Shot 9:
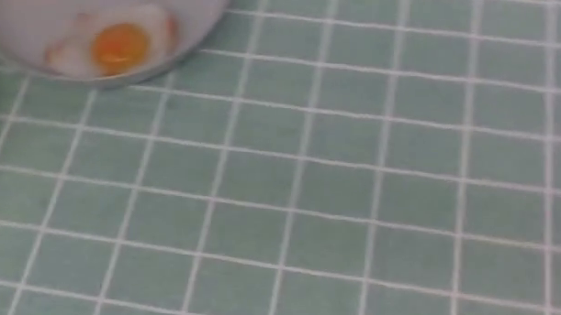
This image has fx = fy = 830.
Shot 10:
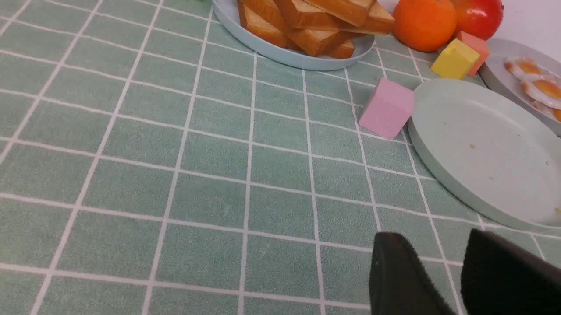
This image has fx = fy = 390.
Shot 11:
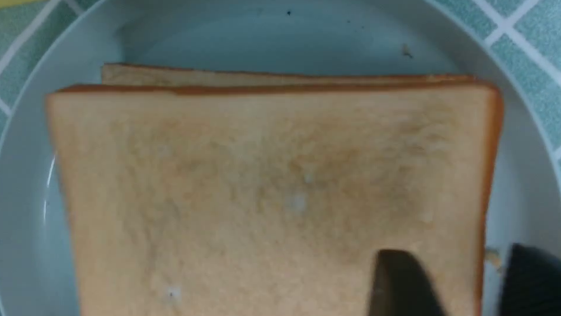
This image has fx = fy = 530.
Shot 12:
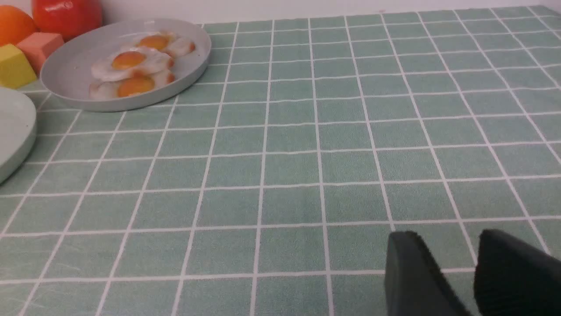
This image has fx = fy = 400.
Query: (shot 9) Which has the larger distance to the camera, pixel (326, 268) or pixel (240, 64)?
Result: pixel (240, 64)
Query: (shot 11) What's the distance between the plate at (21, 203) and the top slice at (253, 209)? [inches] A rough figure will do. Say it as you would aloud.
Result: four inches
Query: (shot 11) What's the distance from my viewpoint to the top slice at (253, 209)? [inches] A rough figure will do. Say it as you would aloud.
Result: six inches
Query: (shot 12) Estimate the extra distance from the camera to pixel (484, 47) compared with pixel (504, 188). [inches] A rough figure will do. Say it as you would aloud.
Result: six inches
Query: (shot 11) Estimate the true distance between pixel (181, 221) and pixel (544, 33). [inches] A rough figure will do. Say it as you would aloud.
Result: five inches
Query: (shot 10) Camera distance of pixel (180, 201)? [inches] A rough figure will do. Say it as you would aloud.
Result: ten inches
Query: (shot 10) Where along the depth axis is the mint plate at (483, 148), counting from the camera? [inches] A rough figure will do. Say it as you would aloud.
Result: fifteen inches
